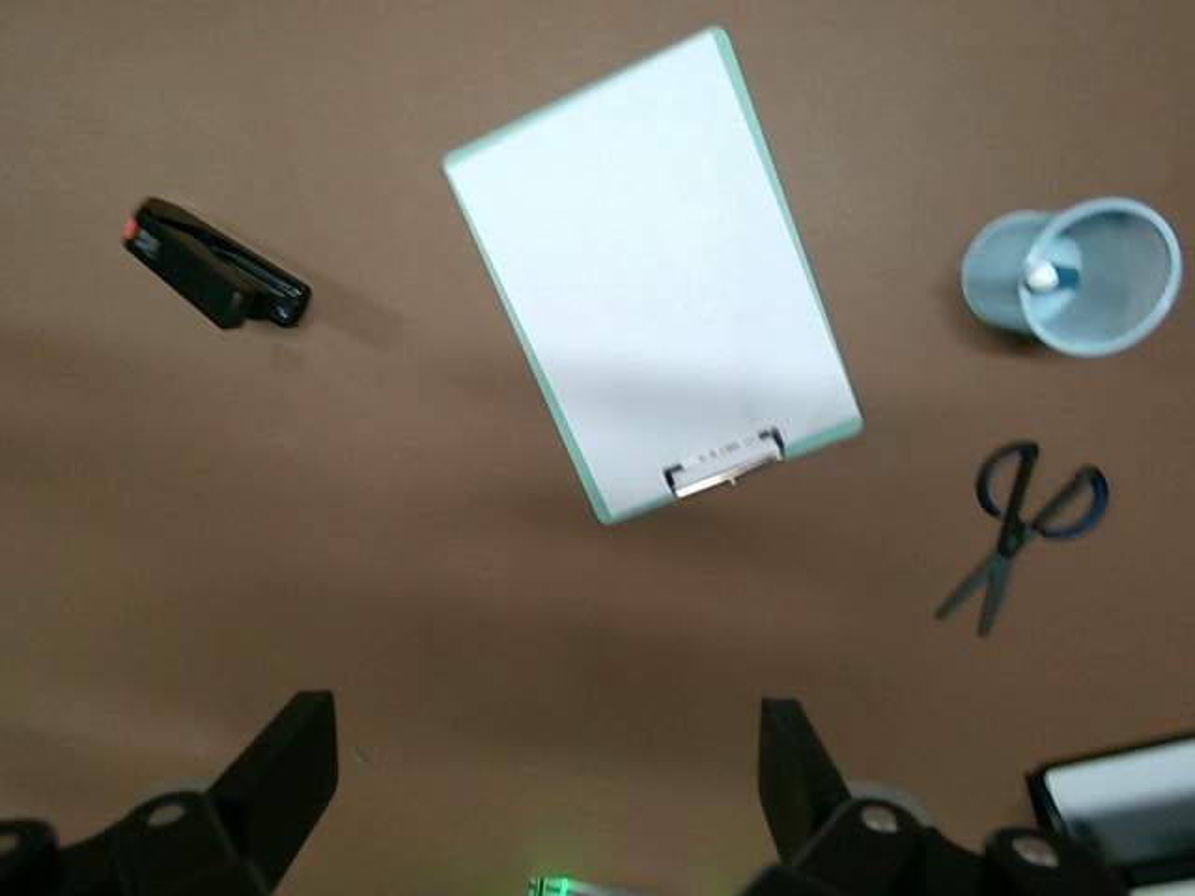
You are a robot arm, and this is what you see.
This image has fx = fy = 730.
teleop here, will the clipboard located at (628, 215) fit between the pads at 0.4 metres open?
Yes.
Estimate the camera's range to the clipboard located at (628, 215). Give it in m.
0.53 metres.
